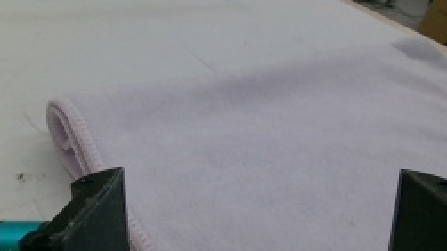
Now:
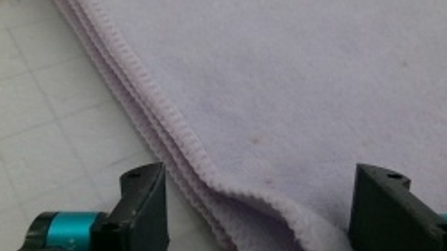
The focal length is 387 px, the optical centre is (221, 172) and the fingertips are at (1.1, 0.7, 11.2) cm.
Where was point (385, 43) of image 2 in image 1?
[336, 206]
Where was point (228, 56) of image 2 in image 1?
[214, 225]
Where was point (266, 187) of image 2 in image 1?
out of view
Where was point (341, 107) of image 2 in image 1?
out of view
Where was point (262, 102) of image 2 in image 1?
out of view
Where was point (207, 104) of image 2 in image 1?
out of view
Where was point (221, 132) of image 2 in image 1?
out of view
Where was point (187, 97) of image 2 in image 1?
out of view
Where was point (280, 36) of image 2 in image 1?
[256, 201]
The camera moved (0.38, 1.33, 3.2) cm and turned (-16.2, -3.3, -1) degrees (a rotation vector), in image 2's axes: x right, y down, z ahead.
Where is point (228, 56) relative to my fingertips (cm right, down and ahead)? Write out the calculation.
Match in image 1: (214, 225)
Lens distortion: small
With the camera's turn undone = (214, 225) rotated by (16.2, 3.3, 1) degrees = (236, 115)
Shift in y = 115 - 56 = 59 px
Pixels from centre = 115 - 172 = -57 px
Depth = (focal length × move down - pixels from centre × move ahead) / shift = (387 × 1.33 - (-57) × 3.2) / 59 = (514.71 - (-182.4)) / 59 = 697.11 / 59 = 11.8 cm
Right of the camera = (x - centre x) × depth / focal length = (228 - 221) × 11.8 / 387 = 0.2 cm
Down from the camera = (y - centre y) × depth / focal length = (56 - 172) × 11.8 / 387 = -3.5 cm
From the fingertips = (right, down, depth) - fingertips = (0.2, -3.5, 11.8) - (1.1, 0.7, 11.2) = (-0.9, -4.2, 0.6) cm
Is that point where the fingertips would close? no
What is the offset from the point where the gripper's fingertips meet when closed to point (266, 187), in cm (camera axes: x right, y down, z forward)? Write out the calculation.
Match in image 1: out of view, so can't triangulate
Depth ≈ 9.8 cm
Right of the camera = (x - centre x) × depth / focal length = (266 - 221) × 9.8 / 387 = 1.1 cm
Down from the camera = (y - centre y) × depth / focal length = (187 - 172) × 9.8 / 387 = 0.4 cm
From the fingertips = (right, down, depth) - fingertips = (1.1, 0.4, 9.8) - (1.1, 0.7, 11.2) = (0.0, -0.3, -1.4) cm
Is that point where the fingertips would close? yes
